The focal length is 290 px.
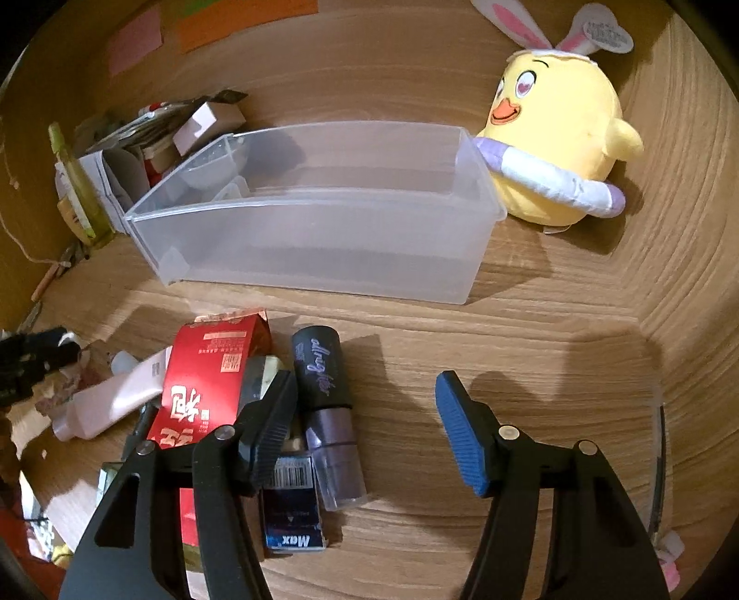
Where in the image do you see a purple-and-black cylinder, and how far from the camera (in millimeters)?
(327, 411), 118 millimeters

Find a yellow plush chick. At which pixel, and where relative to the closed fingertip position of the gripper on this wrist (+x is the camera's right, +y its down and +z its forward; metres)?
(554, 143), offset (0.136, -0.154, 0.017)

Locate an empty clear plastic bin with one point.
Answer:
(319, 244)

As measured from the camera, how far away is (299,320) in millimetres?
181

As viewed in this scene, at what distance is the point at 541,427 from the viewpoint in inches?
4.85

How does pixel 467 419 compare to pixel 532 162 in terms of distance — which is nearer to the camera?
pixel 467 419

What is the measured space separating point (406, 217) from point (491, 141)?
4.92 inches

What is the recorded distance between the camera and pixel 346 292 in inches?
7.46

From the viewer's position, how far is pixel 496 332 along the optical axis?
165mm

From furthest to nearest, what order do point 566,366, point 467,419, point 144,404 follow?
1. point 566,366
2. point 144,404
3. point 467,419

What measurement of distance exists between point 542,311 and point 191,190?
31.8 centimetres

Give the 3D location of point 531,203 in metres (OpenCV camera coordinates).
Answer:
(0.132, -0.081, 0.186)

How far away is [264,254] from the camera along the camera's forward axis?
171 mm

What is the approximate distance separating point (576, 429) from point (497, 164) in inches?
7.19

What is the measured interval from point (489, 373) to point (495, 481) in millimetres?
99

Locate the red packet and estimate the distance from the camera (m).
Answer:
(203, 388), 0.121 m

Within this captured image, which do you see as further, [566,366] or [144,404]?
[566,366]

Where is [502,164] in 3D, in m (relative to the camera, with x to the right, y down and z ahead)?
(0.098, -0.101, 0.168)

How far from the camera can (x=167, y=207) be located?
0.195 meters

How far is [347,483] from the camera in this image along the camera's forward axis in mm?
103

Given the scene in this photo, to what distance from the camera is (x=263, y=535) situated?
93 millimetres
